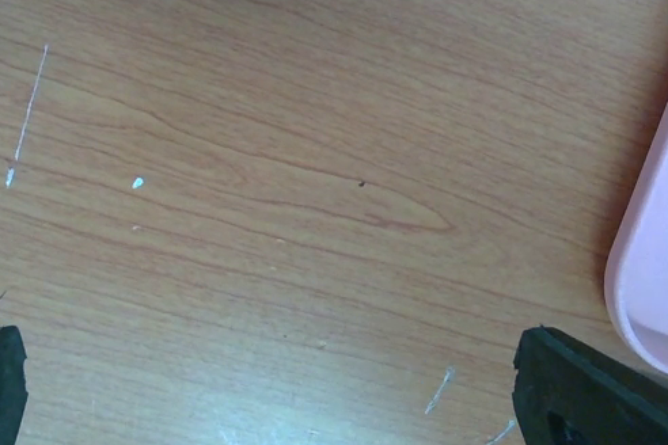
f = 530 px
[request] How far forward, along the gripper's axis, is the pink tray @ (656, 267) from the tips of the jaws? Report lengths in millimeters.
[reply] 88 mm more.
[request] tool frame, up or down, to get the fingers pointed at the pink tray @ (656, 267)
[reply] The gripper should go down.
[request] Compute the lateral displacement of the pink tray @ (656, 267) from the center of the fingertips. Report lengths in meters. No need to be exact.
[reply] Something like 0.14 m to the right.
